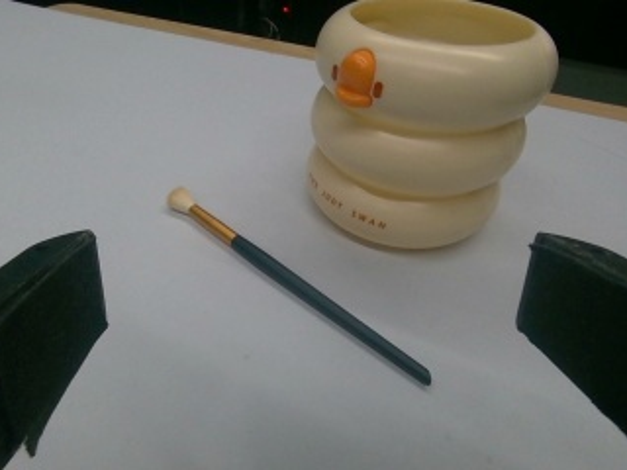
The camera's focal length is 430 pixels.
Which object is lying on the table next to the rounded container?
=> A brush
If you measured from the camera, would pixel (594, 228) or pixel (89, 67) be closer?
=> Pixel (594, 228)
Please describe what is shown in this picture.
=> A brush with a dark handle lies on a pale table beside a cream-coloured, ringed cup with an orange beak, between two dark gripper fingers.
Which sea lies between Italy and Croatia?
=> The Adriatic Sea
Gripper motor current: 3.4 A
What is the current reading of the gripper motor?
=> The gripper motor current is 3.4 A.
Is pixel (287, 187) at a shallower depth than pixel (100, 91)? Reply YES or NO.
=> YES
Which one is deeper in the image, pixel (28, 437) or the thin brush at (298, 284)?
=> The thin brush at (298, 284)
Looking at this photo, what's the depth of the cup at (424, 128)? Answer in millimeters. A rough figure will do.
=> 175 millimeters
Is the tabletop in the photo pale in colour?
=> Yes, it is pale.
